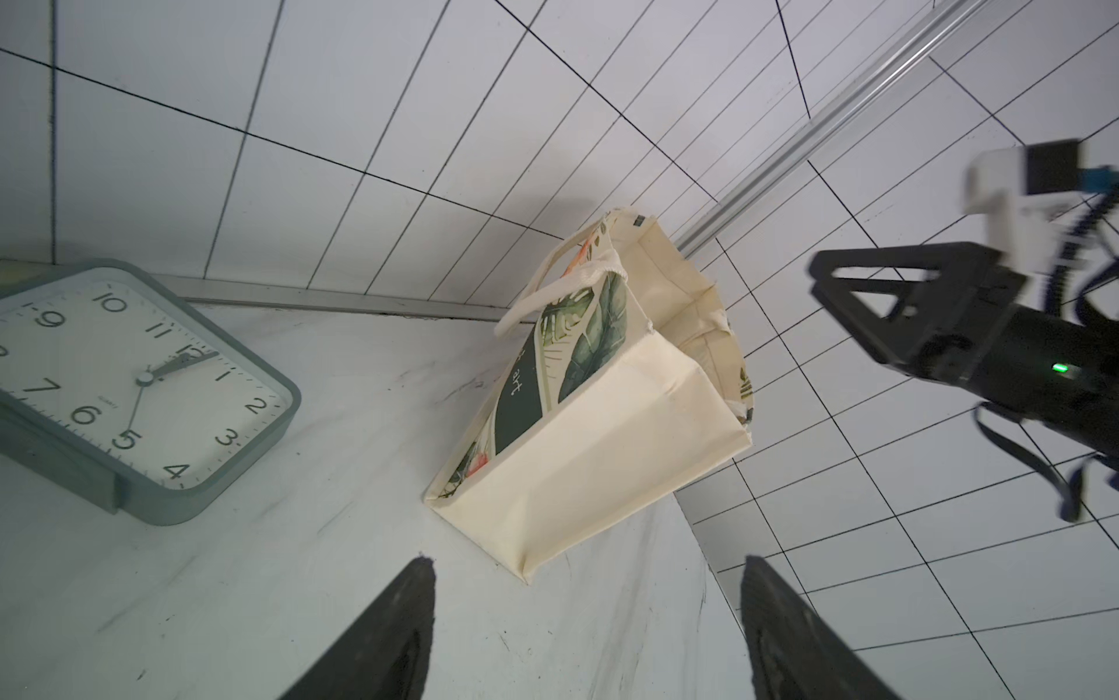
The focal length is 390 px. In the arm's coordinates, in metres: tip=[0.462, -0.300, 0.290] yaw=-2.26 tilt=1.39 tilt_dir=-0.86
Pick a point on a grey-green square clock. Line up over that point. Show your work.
Grey-green square clock: at (139, 388)
Spot straight below the gripper: below the picture
Offset right in the picture ≈ -0.146 m
Offset up in the picture ≈ 0.126 m
Picture right, in the arm's axes = (cos(yaw), sin(yaw)) = (cos(-2.26), sin(-2.26)) = (-0.636, -0.772)
Picture up, in the arm's axes = (-sin(yaw), cos(yaw)) = (0.772, -0.636)
Move = offset right · picture right + offset up · picture up = -0.146 · (-0.636, -0.772) + 0.126 · (0.772, -0.636) = (0.190, 0.033) m
Target = tip + move = (0.462, -0.300) + (0.190, 0.033) = (0.652, -0.267) m
Distance to move = √(0.190² + 0.033²) = 0.193 m
Lined up already (within 0.02 m)? 0.193 ≥ 0.02, so no
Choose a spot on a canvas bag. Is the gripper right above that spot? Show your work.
Canvas bag: at (606, 450)
Spot straight below the gripper: below the picture
Offset right in the picture ≈ 0.127 m
Offset up in the picture ≈ 0.150 m
Picture right, in the arm's axes = (cos(yaw), sin(yaw)) = (cos(-2.26), sin(-2.26)) = (-0.636, -0.772)
Picture up, in the arm's axes = (-sin(yaw), cos(yaw)) = (0.772, -0.636)
Move = offset right · picture right + offset up · picture up = 0.127 · (-0.636, -0.772) + 0.150 · (0.772, -0.636) = (0.035, -0.193) m
Target = tip + move = (0.462, -0.300) + (0.035, -0.193) = (0.497, -0.493) m
Distance to move = √(0.035² + (-0.193)²) = 0.196 m
Lined up (within 0.02 m)? 0.196 ≥ 0.02, so no
